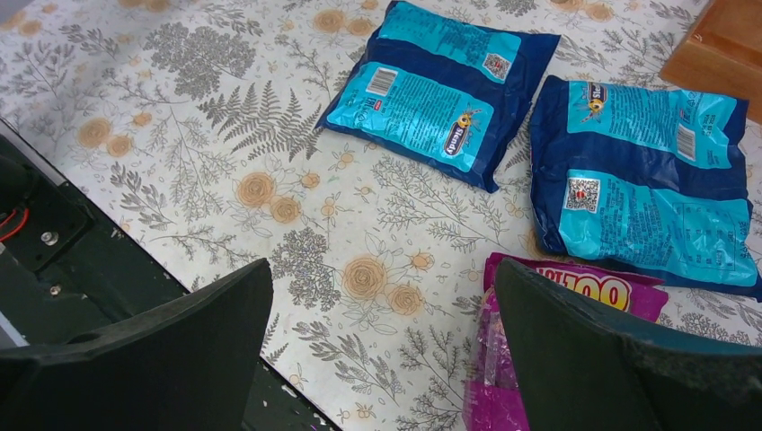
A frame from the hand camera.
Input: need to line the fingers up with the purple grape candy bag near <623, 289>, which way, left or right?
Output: Right
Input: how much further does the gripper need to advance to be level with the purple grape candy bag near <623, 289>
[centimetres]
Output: 5.7 cm
